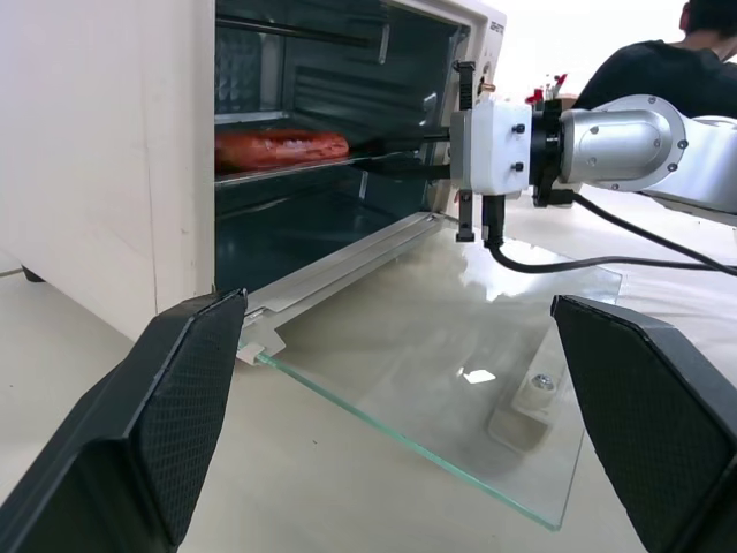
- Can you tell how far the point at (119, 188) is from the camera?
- Approximately 0.194 metres
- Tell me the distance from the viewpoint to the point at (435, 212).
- Approximately 0.419 metres
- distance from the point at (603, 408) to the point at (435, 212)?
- Approximately 0.349 metres
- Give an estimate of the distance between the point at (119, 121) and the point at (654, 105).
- Approximately 0.283 metres
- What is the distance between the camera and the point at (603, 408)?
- Approximately 0.081 metres
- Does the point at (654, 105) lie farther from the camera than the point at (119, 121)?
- Yes
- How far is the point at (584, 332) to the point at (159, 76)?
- Approximately 0.161 metres
